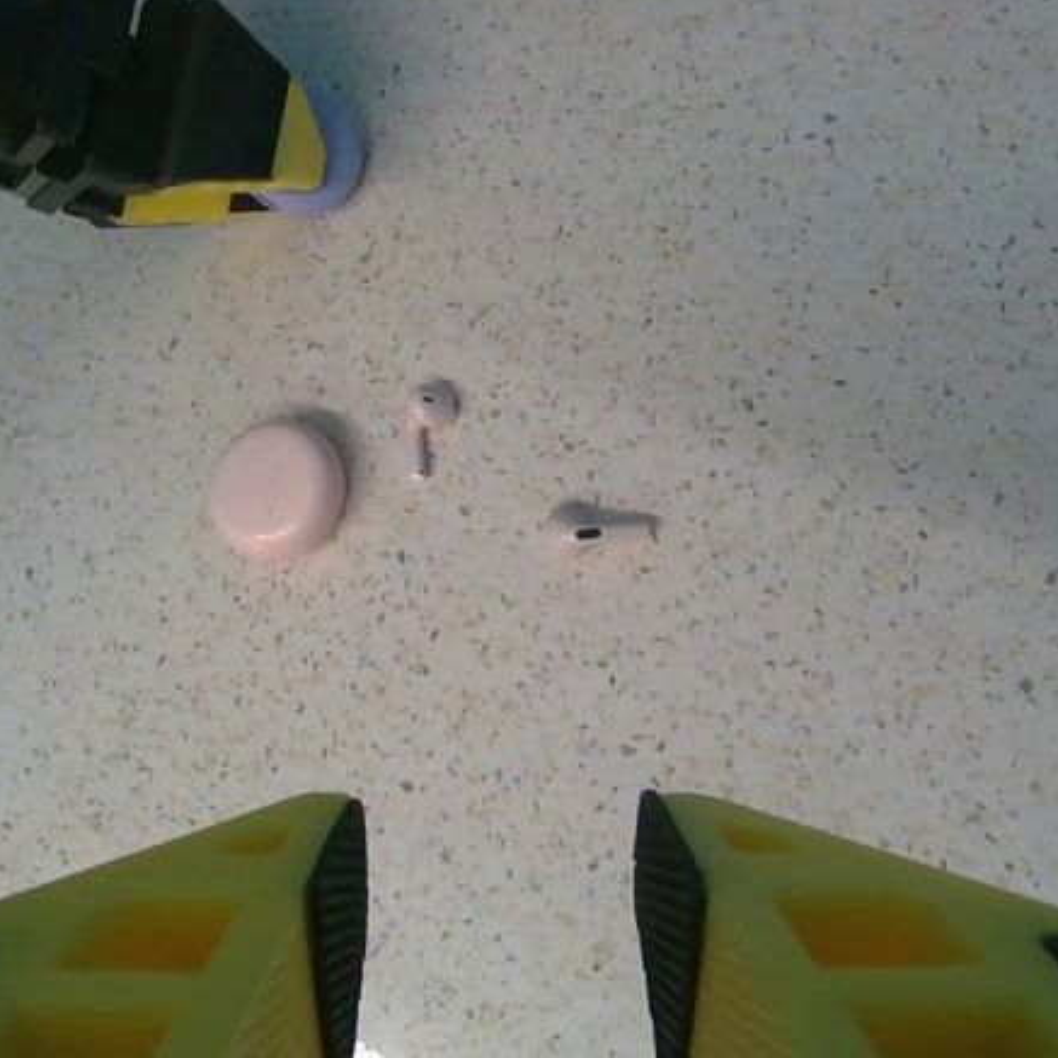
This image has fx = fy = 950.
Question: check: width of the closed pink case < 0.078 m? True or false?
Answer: true

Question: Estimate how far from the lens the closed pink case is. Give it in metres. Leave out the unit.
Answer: 0.319

